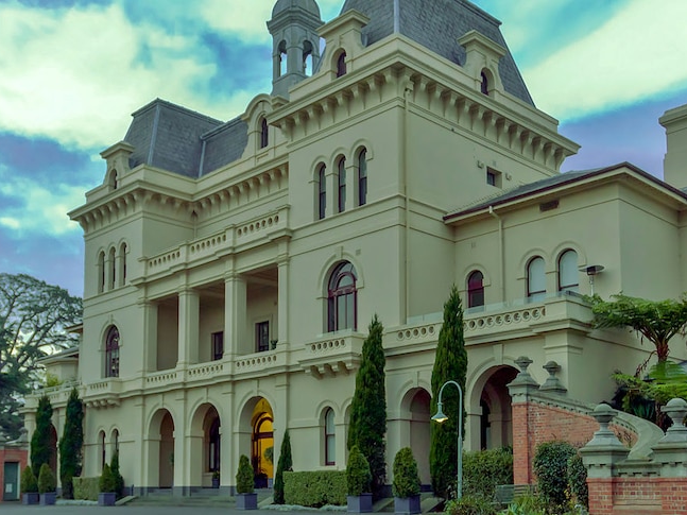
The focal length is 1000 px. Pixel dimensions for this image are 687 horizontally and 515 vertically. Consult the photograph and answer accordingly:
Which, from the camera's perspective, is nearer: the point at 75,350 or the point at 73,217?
the point at 73,217

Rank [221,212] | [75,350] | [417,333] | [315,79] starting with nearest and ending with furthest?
1. [417,333]
2. [315,79]
3. [221,212]
4. [75,350]

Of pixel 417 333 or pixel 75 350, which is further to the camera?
pixel 75 350

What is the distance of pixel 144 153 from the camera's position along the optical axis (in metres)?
46.4

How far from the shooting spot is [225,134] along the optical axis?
46.3 m

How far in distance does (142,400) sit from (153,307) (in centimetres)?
413

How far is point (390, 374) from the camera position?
1236 inches

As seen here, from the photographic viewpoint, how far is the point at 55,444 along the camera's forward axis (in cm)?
4847

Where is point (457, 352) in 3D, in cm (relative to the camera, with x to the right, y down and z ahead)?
(320, 266, 2807)

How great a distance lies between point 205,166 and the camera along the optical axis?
1849 inches

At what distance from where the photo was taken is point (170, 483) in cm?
4311

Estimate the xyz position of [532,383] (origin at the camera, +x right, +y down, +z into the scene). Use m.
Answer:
(4.75, 3.17, 25.00)

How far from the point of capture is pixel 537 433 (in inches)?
964

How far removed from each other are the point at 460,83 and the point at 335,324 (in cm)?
947

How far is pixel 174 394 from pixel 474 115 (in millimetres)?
16799

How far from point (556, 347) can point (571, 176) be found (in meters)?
7.39

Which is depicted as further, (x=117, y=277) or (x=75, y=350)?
(x=75, y=350)

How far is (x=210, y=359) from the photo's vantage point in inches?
1735

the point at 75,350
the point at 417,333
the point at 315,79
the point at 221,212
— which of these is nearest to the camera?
the point at 417,333

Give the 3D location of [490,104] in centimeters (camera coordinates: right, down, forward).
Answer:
(524, -547, 3563)

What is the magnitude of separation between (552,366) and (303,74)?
967 inches

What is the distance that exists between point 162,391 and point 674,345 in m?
21.1

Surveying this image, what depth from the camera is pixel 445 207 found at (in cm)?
3423
